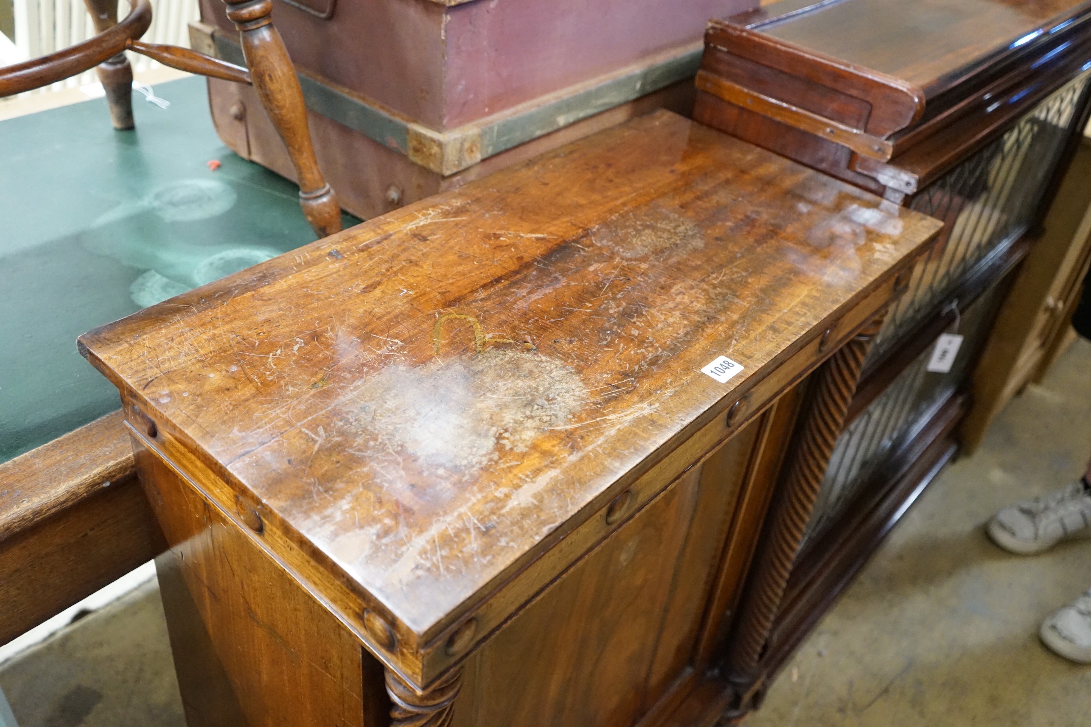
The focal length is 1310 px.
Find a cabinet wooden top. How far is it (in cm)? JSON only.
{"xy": [499, 347], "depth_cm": 123.7}
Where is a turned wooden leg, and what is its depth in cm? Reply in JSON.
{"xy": [792, 515], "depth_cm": 174.5}
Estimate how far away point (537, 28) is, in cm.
154.2
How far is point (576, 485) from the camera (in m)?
1.12
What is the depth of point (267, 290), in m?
1.26
